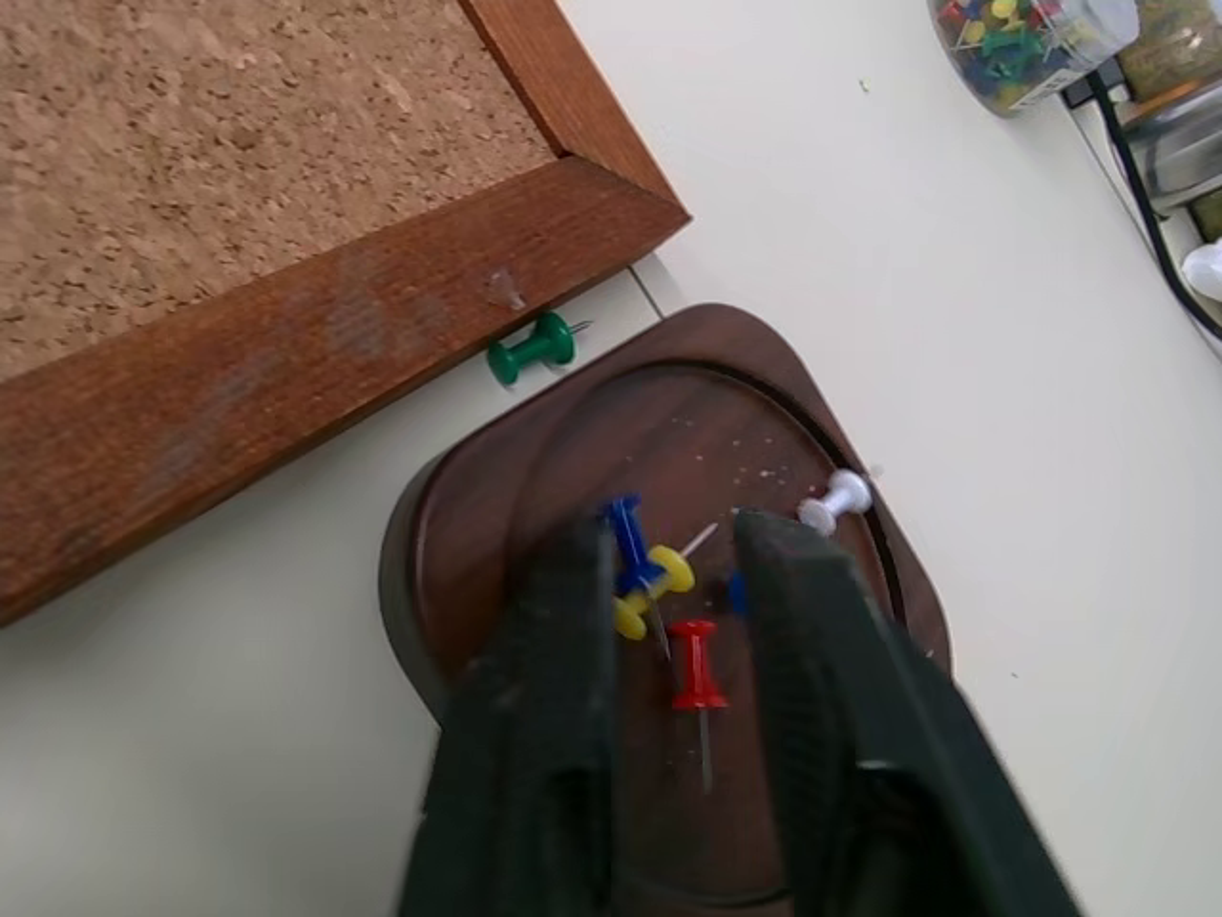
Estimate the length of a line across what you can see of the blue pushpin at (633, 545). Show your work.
Real span ~ 1.3 cm
Edges: (625, 498), (642, 588)
Span in the image = sqrt((642 - 625)**2 + (588 - 498)**2) = 92 px
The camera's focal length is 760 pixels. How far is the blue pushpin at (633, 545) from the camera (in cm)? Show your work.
Depth = focal length * real span / span in the image = 760 * 1.3 / 92 = 10.7 cm
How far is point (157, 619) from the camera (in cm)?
8.6
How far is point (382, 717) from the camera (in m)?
0.10
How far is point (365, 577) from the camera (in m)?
0.10
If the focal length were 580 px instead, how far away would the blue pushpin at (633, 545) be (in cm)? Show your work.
Depth = focal length * real span / span in the image = 580 * 1.3 / 92 = 8.2 cm
